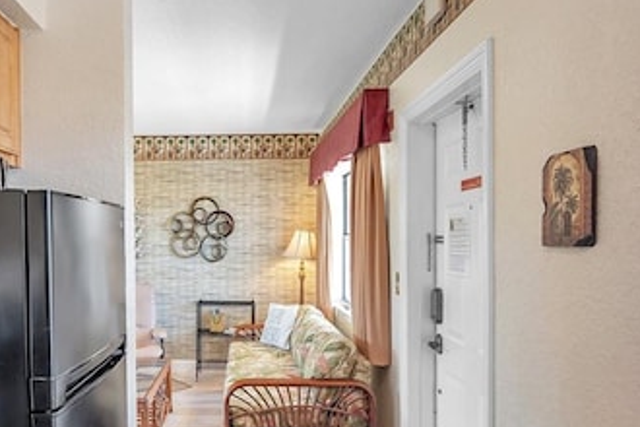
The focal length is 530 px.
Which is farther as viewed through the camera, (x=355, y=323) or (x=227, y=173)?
(x=227, y=173)

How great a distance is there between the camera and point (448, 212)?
2792 millimetres

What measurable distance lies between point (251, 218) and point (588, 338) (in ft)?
15.7

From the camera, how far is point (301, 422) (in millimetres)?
3031

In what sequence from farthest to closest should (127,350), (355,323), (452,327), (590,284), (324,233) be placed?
1. (324,233)
2. (355,323)
3. (452,327)
4. (127,350)
5. (590,284)

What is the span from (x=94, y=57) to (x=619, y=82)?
5.06 ft

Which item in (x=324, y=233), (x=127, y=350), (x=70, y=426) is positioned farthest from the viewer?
(x=324, y=233)

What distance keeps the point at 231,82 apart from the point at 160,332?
2666 millimetres

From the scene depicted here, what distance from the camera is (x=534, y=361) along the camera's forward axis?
1672mm

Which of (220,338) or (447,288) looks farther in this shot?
(220,338)

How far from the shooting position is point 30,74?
5.78 feet

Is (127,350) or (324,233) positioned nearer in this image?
(127,350)

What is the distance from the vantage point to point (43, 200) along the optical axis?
44.4 inches

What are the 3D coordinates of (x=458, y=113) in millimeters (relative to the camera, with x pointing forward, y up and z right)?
(2668, 456, 616)

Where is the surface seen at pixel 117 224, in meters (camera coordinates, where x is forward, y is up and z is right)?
(1.66, -0.04, -0.67)

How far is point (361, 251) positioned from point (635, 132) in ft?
7.63

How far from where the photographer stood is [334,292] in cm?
516

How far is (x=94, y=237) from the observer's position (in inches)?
55.1

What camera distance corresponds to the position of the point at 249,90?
418cm

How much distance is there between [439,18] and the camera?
251 cm

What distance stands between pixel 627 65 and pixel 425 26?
144cm

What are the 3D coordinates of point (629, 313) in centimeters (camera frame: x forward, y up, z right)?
(130, -23, 67)

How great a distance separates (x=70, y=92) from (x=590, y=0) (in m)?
1.56
